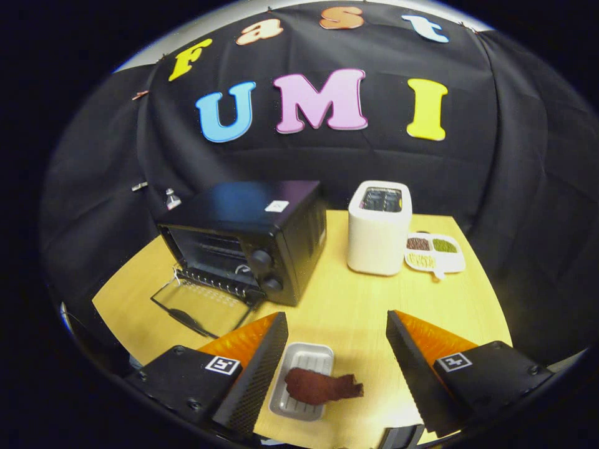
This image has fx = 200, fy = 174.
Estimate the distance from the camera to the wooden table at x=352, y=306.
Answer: 33 centimeters.
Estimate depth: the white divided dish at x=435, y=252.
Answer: 40 centimeters.
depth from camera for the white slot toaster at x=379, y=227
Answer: 35 centimeters.
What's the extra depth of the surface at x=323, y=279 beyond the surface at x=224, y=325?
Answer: 9 centimeters.
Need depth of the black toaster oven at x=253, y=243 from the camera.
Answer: 29 centimeters.
